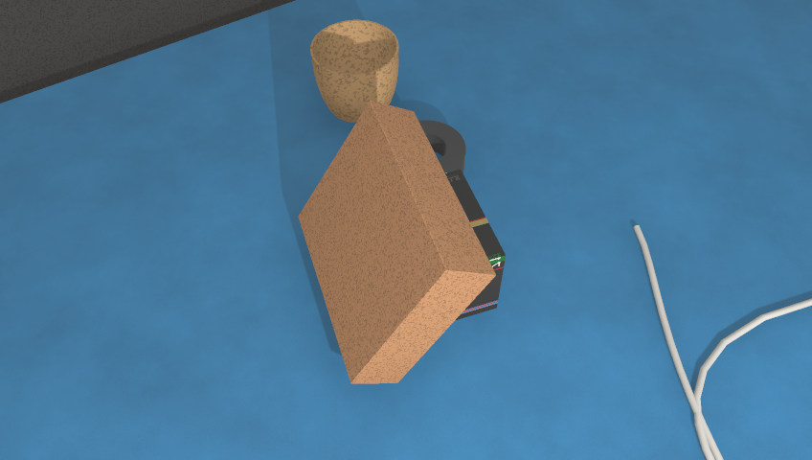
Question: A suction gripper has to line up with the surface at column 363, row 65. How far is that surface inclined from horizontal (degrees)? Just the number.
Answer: 75

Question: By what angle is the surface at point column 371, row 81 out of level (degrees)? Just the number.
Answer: 89

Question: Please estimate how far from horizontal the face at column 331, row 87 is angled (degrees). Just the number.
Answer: 87

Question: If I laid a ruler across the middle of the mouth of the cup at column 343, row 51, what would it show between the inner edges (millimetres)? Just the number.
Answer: 67

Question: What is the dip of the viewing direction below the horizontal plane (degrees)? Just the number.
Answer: 52

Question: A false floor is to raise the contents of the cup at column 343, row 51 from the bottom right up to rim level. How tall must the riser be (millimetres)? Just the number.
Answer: 53

